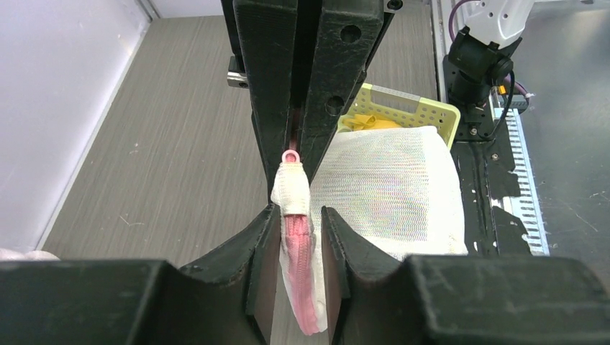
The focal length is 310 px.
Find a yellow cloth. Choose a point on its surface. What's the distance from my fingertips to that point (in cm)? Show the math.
Where the fingertips would meet: at (299, 211), depth ≈ 14.9 cm
Yellow cloth: at (362, 121), depth ≈ 53.6 cm
Forward = object depth − fingertip depth = 53.6 − 14.9 = 38.7 cm
Right of the fingertips ≈ 10.3 cm
Down from the fingertips ≈ -10.9 cm
Total distance = √(forward² + right² + down²) = √(38.7² + 10.3² + (-10.9)²) = 41.5 cm
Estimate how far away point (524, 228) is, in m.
0.456
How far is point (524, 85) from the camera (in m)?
0.568
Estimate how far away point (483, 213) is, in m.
0.478
